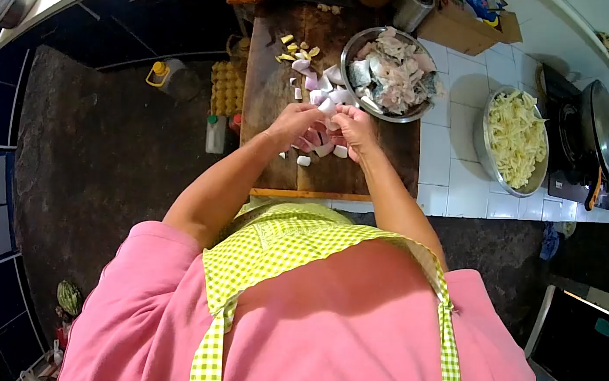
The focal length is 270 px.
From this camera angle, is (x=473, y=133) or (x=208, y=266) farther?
(x=473, y=133)

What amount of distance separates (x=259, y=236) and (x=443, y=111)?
60.2 cm

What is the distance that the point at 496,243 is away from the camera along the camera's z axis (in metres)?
1.40

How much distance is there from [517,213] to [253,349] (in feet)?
2.88

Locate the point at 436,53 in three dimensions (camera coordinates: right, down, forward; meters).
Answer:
(0.355, -0.378, 0.596)

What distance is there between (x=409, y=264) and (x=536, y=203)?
0.82 metres

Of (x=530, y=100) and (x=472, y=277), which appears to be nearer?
(x=472, y=277)

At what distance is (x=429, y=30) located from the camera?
1.734 feet

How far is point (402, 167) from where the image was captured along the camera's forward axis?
0.57m

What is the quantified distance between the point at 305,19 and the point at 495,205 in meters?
0.72

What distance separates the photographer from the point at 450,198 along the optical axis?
0.62 m

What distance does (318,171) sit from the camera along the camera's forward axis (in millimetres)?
559

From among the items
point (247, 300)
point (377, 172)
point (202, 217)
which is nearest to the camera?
point (247, 300)

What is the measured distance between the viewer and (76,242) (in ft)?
4.43

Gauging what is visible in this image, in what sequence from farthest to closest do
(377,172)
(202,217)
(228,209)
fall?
(377,172)
(228,209)
(202,217)

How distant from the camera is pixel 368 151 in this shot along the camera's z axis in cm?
43.6

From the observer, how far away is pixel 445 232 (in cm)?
139.0

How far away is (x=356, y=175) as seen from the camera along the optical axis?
1.861ft

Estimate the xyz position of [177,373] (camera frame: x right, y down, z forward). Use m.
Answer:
(-0.077, 0.108, 0.119)

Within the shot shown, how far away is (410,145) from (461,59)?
1.103ft

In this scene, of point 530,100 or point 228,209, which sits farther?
point 530,100

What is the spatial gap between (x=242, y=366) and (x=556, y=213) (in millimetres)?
1117

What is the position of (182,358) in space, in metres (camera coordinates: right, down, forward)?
(-0.077, 0.102, 0.129)
